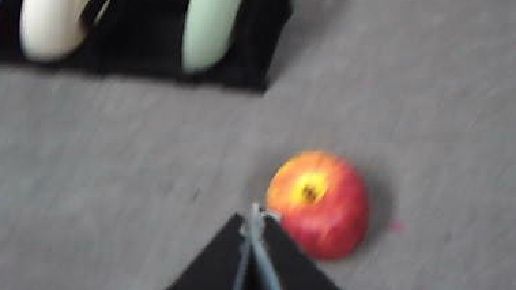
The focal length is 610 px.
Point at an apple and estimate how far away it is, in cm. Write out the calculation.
Location: (320, 202)
Edge pixels: (284, 163), (362, 241)
Size in pixels = √((362 - 284)² + (241 - 163)²) = 110 px
Actual size ≈ 7.4 cm
Distance from the camera = focal length · actual size / size in pixels = 610 · 7.4 / 110 = 41.0 cm
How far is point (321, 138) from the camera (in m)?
0.515
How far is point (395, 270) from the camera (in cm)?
43.0
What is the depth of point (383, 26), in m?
0.589
